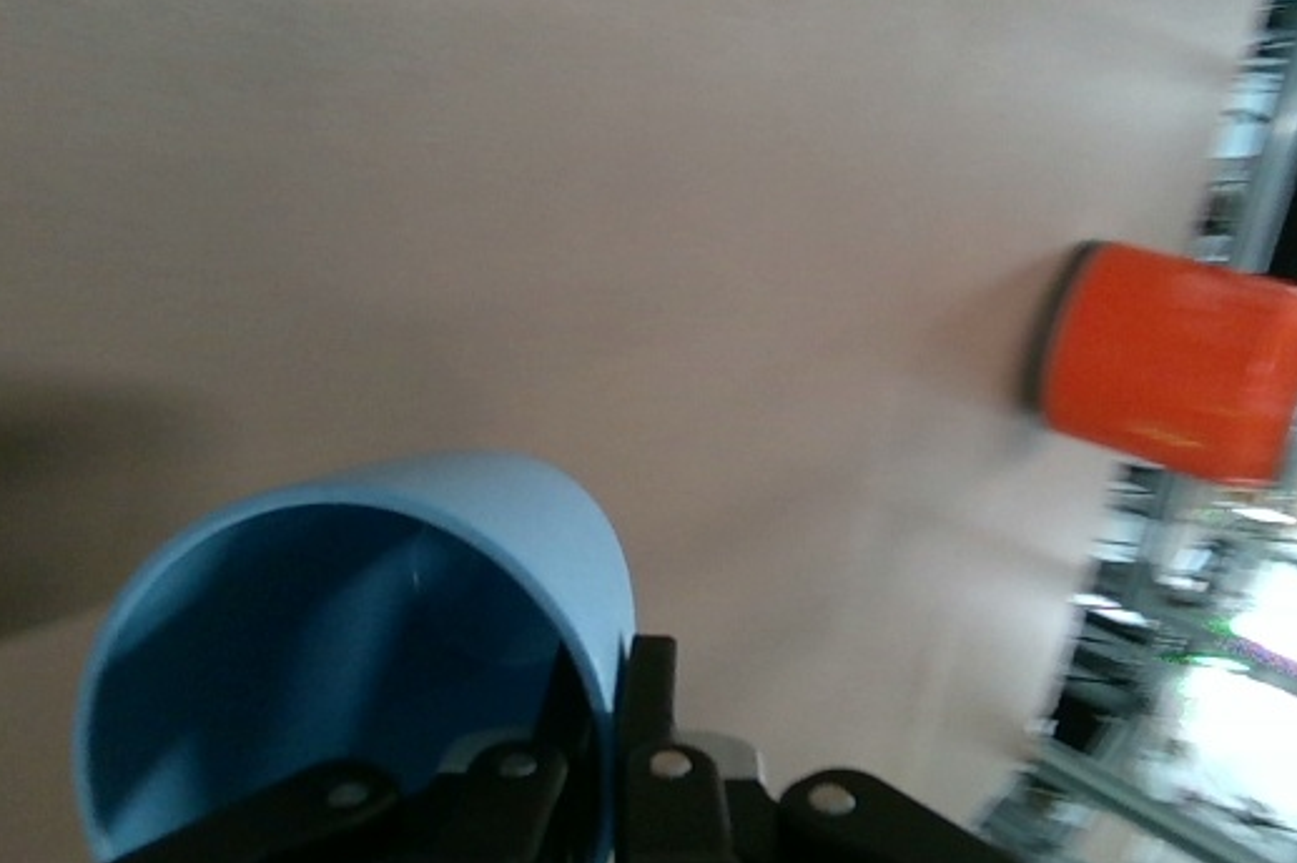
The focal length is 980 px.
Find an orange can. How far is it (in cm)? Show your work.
Position in the image: (1175, 362)
Endpoints: (1144, 457), (1208, 267)
Span in the image = sqrt((1208 - 1144)**2 + (457 - 267)**2) = 200 px
Actual span ~ 16.0 cm
Depth = focal length * actual span / span in the image = 980 * 16.0 / 200 = 78.4 cm
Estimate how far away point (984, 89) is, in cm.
59.3
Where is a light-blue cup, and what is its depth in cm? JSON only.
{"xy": [382, 613], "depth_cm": 21.6}
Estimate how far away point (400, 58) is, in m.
0.282
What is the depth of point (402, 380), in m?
0.317
